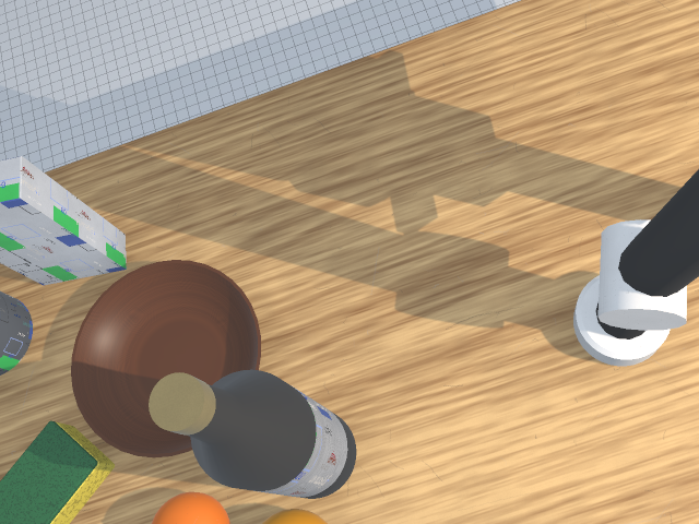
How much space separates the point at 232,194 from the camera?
78.5 cm

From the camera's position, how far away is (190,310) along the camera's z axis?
0.750 m

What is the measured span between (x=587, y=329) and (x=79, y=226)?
44.0 centimetres

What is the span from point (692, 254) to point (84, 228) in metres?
0.504

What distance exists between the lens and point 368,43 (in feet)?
5.272

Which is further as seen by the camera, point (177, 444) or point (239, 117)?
point (239, 117)

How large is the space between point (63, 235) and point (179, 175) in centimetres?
15.2

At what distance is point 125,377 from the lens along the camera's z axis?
74.0cm

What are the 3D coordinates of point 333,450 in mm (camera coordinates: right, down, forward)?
(-12, 141, 597)

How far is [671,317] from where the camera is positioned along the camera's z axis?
524 mm

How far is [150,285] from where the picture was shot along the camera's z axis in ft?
2.448

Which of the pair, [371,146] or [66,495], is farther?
[371,146]

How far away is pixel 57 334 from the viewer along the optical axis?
2.539 feet

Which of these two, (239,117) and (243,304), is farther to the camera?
(239,117)

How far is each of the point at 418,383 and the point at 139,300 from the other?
10.70 inches

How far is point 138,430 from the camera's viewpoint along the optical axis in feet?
2.327

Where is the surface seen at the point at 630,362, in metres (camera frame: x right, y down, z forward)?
(0.231, 0.083, 0.648)
